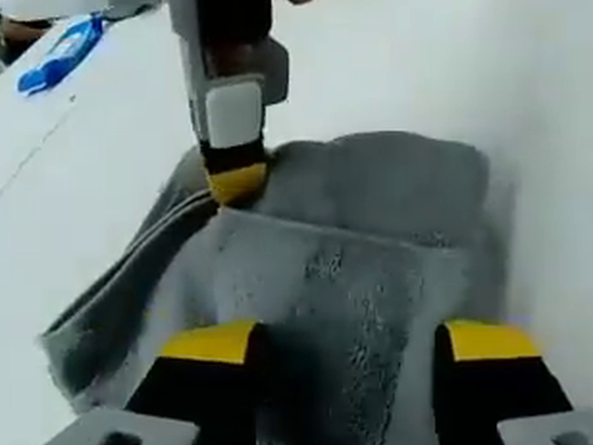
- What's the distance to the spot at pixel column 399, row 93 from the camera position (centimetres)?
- Around 25.9 cm
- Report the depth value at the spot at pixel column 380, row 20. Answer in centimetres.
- Around 32.6 cm
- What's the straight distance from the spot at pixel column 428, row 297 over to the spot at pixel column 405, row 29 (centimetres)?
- Around 26.7 cm
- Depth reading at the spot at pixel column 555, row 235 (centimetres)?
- Around 16.4 cm
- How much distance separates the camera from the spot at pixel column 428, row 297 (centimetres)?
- Around 11.8 cm
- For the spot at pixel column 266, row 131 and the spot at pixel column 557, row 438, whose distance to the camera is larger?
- The spot at pixel column 266, row 131
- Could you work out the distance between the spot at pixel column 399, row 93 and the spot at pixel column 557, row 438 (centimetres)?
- Around 24.2 cm
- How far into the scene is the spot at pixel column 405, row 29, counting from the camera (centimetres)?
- Around 30.6 cm
